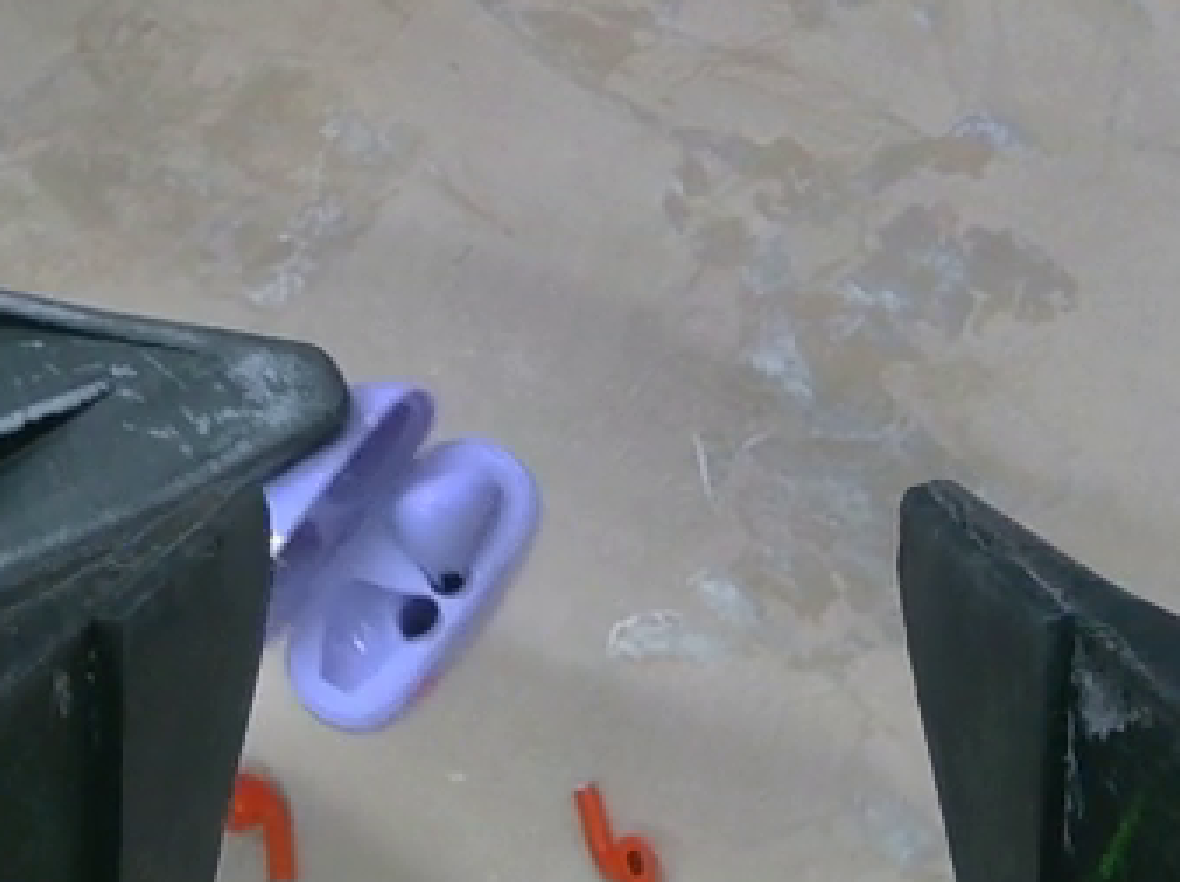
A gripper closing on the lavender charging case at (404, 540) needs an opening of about 43 mm.
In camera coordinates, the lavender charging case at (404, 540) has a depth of 209 mm.
